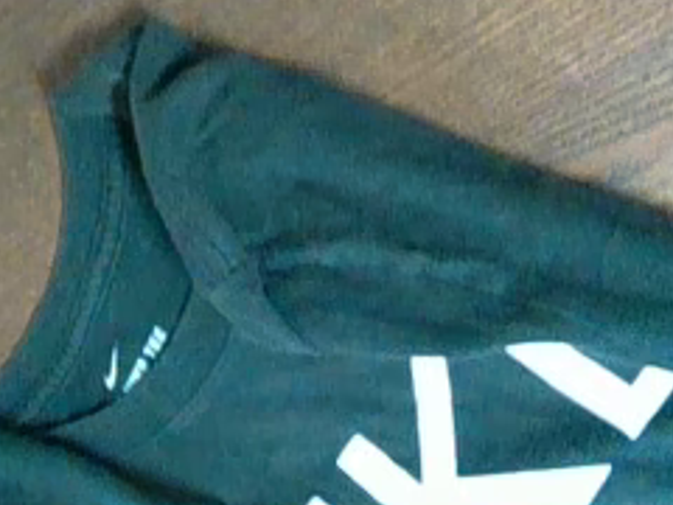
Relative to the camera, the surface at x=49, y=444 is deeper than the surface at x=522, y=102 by fifty-six millimetres.
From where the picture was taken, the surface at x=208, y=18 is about three hundred thirty-five millimetres away.
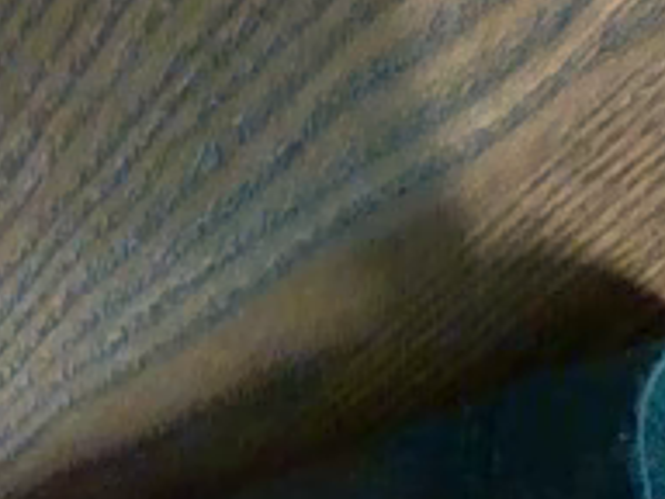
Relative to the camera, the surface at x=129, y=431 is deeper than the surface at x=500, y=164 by forty-six millimetres.
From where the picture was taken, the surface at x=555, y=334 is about one hundred twenty-eight millimetres away.
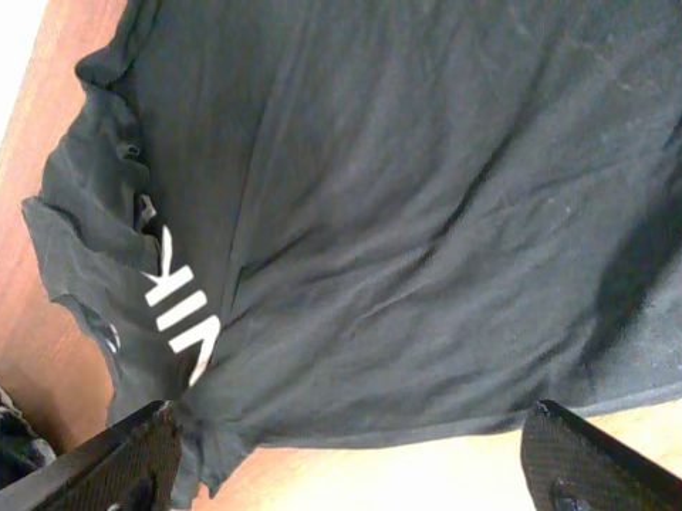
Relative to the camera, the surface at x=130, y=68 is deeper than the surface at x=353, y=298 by seventy-five millimetres.
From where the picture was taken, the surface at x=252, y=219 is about four hundred eighteen millimetres away.
